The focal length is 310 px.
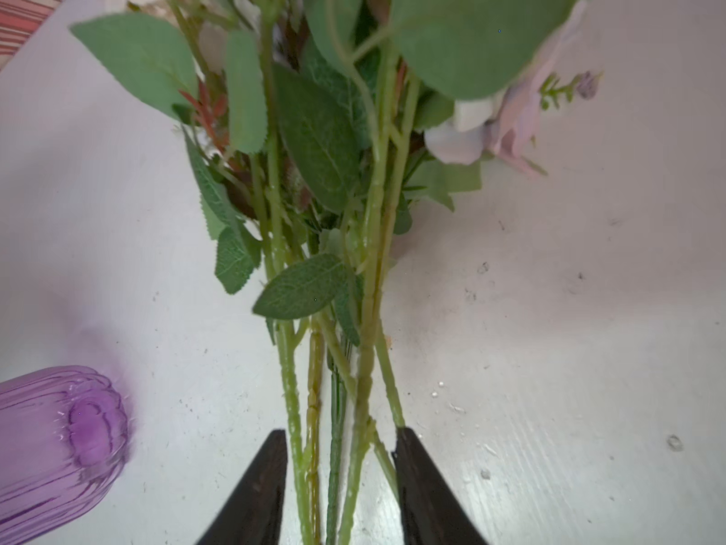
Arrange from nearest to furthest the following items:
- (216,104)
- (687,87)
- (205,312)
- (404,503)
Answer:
(404,503) < (216,104) < (687,87) < (205,312)

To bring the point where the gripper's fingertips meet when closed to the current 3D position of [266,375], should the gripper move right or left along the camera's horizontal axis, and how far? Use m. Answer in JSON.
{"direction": "left", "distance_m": 0.056}

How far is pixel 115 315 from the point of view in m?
0.239

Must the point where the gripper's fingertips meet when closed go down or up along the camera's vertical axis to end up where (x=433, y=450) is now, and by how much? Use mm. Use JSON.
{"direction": "down", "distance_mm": 38}

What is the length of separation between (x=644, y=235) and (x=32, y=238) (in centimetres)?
47.1

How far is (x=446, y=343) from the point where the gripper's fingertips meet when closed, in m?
0.089

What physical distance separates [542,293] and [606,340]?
3.1cm

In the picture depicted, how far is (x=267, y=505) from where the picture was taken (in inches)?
2.77

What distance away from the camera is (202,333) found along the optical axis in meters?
0.212

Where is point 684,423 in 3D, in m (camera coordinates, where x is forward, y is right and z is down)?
(0.137, 0.133, 0.058)

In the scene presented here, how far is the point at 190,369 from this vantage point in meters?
0.214

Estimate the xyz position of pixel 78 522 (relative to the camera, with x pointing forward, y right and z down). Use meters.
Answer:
(0.245, -0.247, 0.202)

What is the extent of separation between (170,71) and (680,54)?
21.3 cm

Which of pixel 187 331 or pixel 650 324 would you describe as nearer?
pixel 650 324

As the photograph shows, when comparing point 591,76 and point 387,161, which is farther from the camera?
point 591,76

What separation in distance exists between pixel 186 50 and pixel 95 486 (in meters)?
0.294

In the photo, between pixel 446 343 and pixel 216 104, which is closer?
pixel 216 104

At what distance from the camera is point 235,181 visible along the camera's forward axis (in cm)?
11.3

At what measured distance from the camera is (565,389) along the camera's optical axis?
14.9cm

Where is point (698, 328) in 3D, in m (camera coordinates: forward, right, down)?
(0.137, 0.138, 0.021)

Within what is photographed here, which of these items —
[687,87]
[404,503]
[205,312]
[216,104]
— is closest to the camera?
[404,503]

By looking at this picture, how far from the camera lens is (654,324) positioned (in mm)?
141

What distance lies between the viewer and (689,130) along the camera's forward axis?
5.52 inches

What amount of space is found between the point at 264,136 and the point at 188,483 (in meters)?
0.236

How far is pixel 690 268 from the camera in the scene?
0.455ft

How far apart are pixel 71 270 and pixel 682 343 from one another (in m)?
0.419

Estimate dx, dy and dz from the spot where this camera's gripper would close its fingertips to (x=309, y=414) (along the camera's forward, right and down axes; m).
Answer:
(0.077, -0.023, 0.025)
